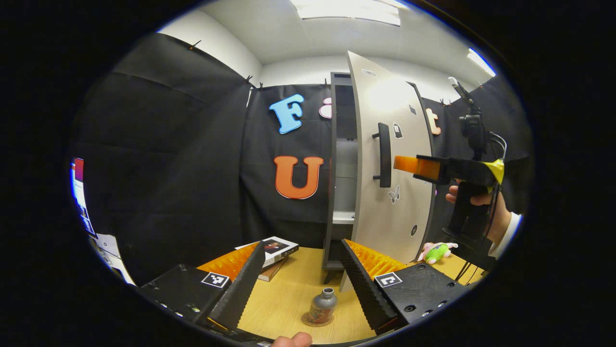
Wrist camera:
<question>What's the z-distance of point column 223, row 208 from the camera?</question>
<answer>approx. 0.812 m</answer>
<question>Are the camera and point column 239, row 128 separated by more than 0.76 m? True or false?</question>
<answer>true</answer>
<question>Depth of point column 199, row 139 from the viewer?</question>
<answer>approx. 0.690 m</answer>
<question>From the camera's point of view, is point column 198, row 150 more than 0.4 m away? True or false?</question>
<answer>true</answer>
